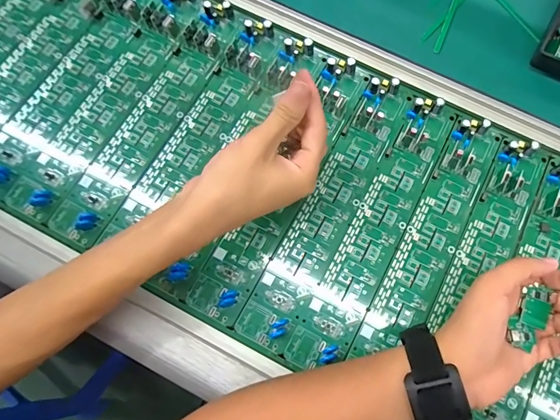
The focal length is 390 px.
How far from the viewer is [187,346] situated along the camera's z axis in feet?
1.086

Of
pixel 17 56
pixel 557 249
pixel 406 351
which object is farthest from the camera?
pixel 17 56

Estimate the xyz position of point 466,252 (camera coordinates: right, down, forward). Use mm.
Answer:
(169, 39, 336)

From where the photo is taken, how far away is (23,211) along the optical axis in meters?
0.389

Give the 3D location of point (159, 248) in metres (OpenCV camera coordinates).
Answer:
(-0.076, 0.025, 0.267)

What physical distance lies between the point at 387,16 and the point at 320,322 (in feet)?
1.073

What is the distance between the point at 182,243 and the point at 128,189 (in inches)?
5.59

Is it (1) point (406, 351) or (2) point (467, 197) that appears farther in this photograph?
(2) point (467, 197)

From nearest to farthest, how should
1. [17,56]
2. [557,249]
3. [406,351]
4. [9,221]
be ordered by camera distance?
1. [406,351]
2. [557,249]
3. [9,221]
4. [17,56]

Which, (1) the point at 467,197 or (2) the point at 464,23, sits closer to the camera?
(1) the point at 467,197

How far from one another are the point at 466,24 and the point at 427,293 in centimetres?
28.9

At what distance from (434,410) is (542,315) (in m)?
0.116

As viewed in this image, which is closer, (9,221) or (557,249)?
(557,249)

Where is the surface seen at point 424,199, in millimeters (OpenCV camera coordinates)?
(137, -9, 353)

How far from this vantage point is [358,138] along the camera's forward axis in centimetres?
37.5

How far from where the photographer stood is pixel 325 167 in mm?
371

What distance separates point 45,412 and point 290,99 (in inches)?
34.91

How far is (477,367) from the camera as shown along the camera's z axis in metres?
0.237

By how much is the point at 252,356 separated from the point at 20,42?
397 mm

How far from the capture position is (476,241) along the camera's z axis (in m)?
0.339

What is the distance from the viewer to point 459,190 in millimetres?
352

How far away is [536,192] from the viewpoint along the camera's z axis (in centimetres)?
34.3

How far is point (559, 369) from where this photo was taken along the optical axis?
302 millimetres
